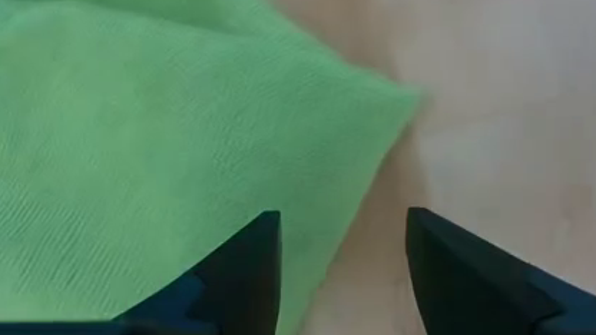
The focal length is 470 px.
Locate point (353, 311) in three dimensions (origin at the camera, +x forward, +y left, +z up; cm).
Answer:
(14.9, -1.8, -4.6)

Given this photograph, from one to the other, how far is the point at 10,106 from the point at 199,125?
0.07 metres

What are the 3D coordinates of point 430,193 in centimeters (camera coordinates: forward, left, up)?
(14.2, -4.0, -0.8)

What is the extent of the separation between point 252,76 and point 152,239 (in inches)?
2.45

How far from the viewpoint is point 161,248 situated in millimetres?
152

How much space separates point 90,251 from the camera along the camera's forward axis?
0.15 meters

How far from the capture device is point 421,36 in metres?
0.14

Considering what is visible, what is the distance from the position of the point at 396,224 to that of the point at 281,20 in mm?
73

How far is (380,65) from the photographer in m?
0.14

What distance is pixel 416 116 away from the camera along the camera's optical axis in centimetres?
14.2

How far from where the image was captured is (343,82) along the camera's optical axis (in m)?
0.14

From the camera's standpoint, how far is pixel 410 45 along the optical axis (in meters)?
0.14

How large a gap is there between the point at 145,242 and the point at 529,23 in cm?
13.6

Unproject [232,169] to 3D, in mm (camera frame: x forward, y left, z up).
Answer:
(146, 20, -1)

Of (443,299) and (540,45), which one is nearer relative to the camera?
(443,299)

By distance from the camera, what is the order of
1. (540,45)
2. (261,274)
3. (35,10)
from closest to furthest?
(261,274) → (540,45) → (35,10)

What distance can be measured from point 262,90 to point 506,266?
0.09 meters

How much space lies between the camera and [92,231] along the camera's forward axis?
154 millimetres

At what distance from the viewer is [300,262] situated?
147 millimetres

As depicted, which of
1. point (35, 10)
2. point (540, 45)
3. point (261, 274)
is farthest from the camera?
point (35, 10)

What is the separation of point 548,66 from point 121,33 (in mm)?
132

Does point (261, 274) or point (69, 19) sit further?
point (69, 19)
